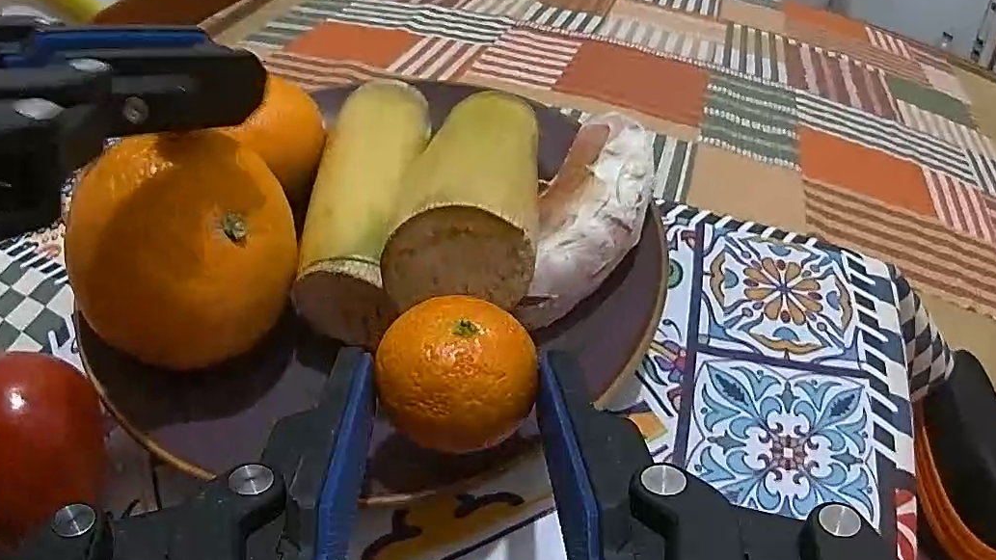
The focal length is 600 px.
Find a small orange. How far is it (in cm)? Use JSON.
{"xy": [458, 386], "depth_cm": 10.8}
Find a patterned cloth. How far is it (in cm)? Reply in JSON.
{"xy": [776, 347], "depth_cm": 17.6}
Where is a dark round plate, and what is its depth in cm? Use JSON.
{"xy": [622, 347], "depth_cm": 15.1}
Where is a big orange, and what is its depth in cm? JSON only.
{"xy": [178, 246], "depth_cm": 13.0}
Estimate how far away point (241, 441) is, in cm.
13.8
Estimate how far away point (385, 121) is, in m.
0.20
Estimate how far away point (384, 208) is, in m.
0.17
